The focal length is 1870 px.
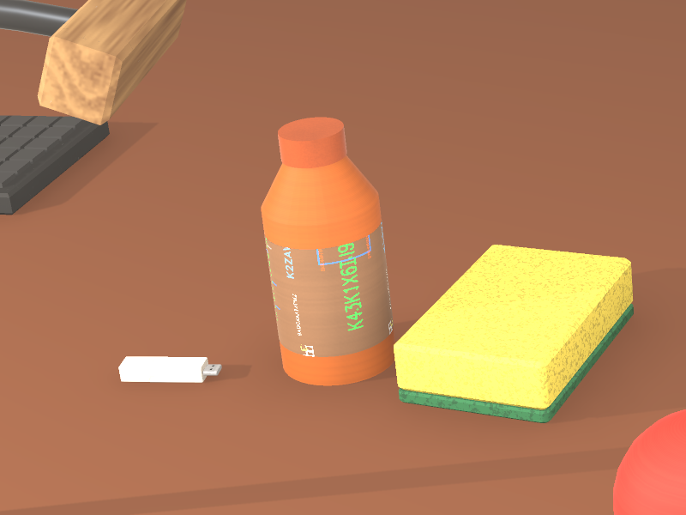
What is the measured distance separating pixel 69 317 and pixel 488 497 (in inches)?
11.57

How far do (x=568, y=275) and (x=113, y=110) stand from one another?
12.63 inches

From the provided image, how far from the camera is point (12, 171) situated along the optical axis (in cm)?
112.3

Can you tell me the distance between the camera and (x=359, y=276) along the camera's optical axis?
33.26 inches

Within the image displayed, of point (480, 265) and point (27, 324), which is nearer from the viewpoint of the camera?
point (480, 265)

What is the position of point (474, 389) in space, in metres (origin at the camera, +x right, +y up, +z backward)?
(0.058, -0.058, -0.817)

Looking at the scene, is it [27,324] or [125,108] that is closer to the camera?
[27,324]

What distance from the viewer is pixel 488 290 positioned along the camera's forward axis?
0.868 m

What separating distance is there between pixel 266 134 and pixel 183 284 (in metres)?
0.220

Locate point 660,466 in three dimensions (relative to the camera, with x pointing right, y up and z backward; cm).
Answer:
(11.1, -7.3, -65.3)

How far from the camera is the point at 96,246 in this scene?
1.045m

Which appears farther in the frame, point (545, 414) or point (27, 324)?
point (27, 324)

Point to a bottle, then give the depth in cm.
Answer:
(327, 259), 83.7 cm

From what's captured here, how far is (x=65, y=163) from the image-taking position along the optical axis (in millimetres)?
1158

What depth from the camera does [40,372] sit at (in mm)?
909

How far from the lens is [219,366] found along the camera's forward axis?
881 mm

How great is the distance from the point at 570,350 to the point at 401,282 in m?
0.154

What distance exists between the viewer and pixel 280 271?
849 mm
